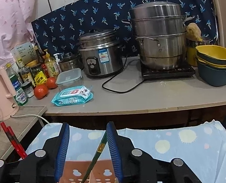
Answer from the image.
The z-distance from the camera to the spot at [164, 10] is 501 millimetres.
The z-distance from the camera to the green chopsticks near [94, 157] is 194 millimetres.
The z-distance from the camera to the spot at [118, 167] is 74 millimetres.
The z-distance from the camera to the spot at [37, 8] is 978 millimetres.
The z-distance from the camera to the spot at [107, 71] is 797 millimetres.
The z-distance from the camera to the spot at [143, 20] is 567 millimetres.
